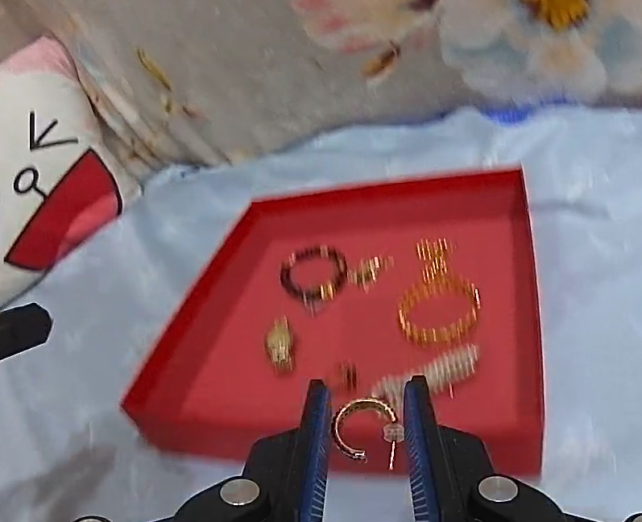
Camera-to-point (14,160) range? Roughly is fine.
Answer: 555 millimetres.
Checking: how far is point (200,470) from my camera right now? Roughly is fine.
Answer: About 285 millimetres.
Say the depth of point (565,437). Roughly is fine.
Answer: Its depth is about 228 millimetres.
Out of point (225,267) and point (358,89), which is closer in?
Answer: Going with point (225,267).
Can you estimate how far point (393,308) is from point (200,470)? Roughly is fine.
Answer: I'd say 173 millimetres.
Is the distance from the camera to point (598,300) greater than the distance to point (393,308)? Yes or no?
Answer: No.
